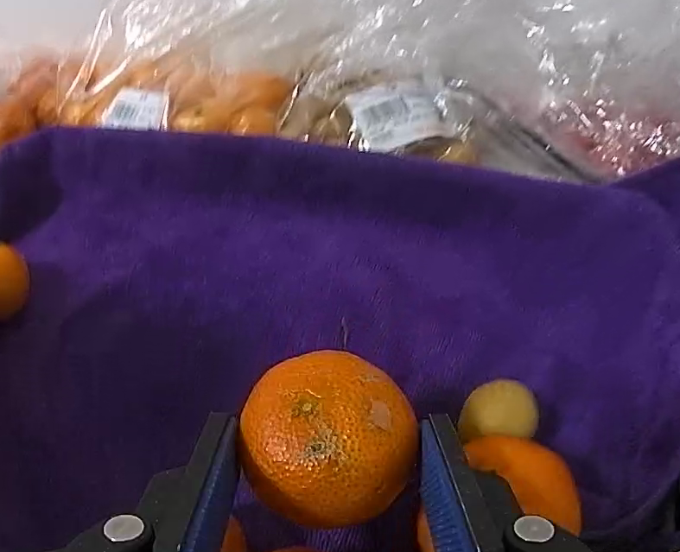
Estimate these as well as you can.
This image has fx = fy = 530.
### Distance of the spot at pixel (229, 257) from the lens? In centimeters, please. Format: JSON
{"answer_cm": 22.8}

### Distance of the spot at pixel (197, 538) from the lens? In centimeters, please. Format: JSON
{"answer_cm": 7.6}

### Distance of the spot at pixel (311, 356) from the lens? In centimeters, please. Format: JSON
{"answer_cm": 12.1}

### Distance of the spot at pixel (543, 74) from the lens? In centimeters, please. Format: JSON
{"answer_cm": 24.6}

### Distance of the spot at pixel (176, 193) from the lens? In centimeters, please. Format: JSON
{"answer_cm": 25.4}

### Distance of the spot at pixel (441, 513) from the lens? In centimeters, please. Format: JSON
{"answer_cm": 9.3}

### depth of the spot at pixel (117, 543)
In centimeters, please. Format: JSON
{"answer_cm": 6.9}

